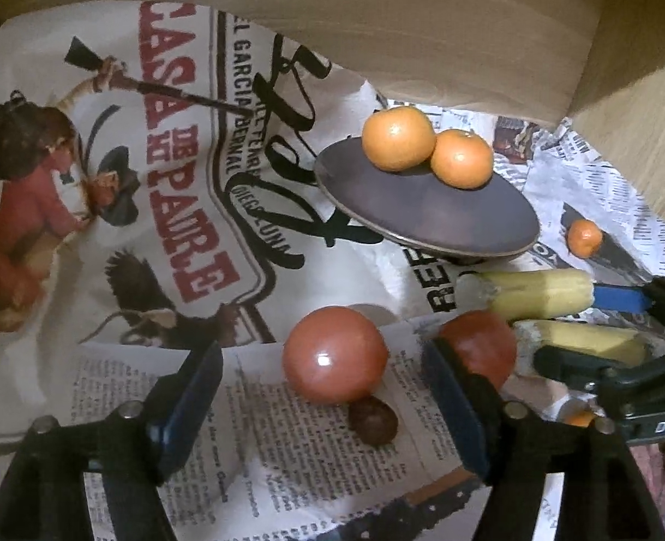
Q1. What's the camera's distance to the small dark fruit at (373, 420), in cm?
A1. 13.7

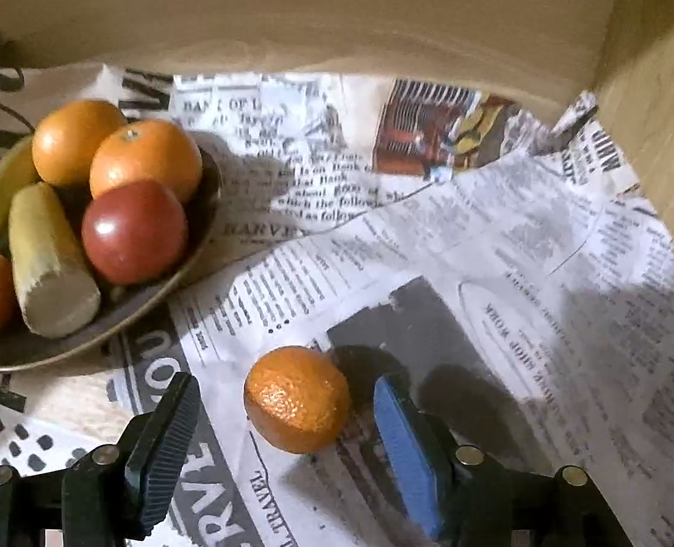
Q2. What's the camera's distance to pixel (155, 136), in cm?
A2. 16.7

